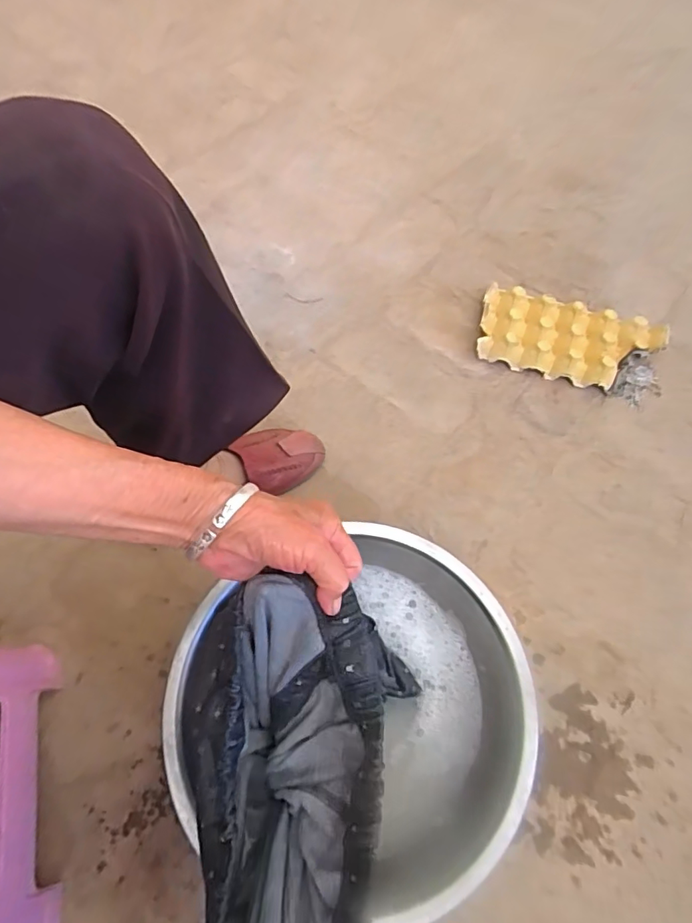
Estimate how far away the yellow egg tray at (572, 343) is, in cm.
81.1
